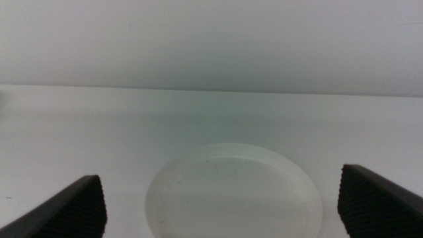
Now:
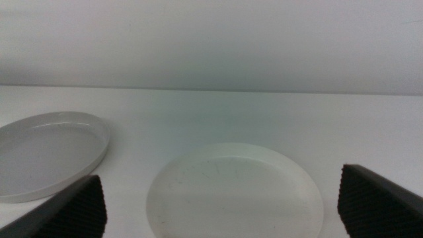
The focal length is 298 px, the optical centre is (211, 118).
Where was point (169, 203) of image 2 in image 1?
[168, 203]
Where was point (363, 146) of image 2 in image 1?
[363, 146]
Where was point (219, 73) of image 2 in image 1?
[218, 72]
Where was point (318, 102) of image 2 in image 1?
[318, 102]
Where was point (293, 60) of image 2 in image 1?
[293, 60]
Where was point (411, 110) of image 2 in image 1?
[411, 110]
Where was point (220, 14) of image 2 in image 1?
[220, 13]
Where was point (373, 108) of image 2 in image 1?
[373, 108]
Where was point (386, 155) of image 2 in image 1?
[386, 155]
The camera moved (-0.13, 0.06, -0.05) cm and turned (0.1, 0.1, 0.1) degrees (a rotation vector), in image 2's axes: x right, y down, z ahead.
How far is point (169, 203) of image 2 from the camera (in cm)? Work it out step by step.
Same point in image 1: (168, 203)
Lens distortion: small
With the camera's turn undone = (168, 203) rotated by (-0.1, -0.1, -0.1) degrees = (168, 204)
Shift in x = 168 - 169 = -1 px, too small to triangulate
Depth by eye ≈ 33.0 cm
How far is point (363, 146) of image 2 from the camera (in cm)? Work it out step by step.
Same point in image 1: (363, 146)
Lens distortion: small
With the camera's turn undone = (363, 146) rotated by (-0.1, -0.1, -0.1) degrees = (362, 146)
Shift in x = 362 - 363 = -1 px, too small to triangulate
Depth by eye ≈ 43.8 cm
